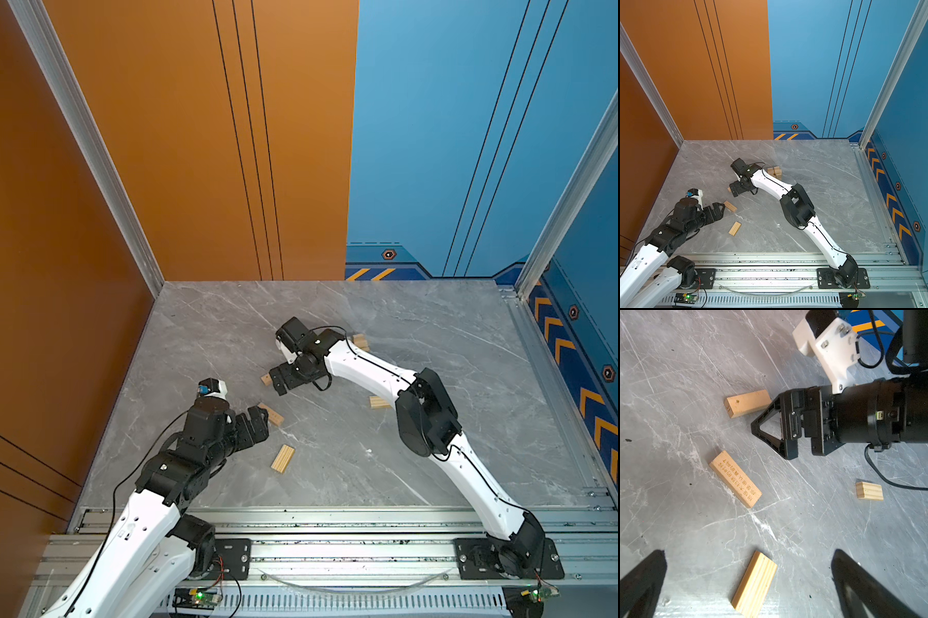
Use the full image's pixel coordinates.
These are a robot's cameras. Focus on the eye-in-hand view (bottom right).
Query: Say the move that gets the fingers lined up with the grooved slab @ 755,584. Use meters. Round it.
Result: 0.01m to the right, 0.12m down
Query: How far away from the fingertips is the small grooved block @ 868,491? Use meters. Round it.
Result: 0.33m
Query: 0.09m forward along the gripper axis — would that still leave it short of the grooved slab @ 755,584?
Result: no
Query: is the engraved bar @ 735,479 left of the jaws
Result: yes
